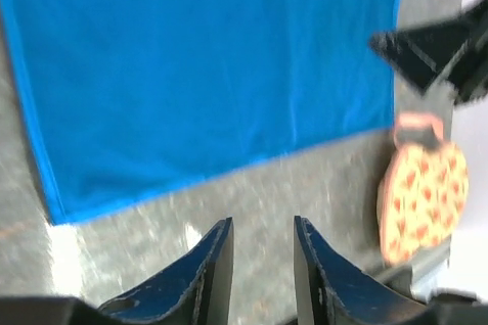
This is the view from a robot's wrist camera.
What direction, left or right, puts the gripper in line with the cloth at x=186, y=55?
left

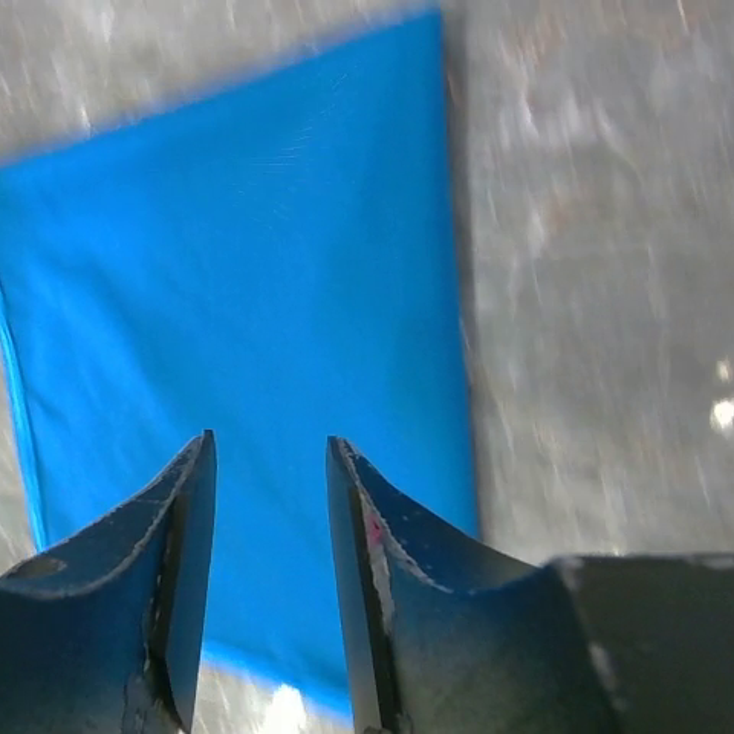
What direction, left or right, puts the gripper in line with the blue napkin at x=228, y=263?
left

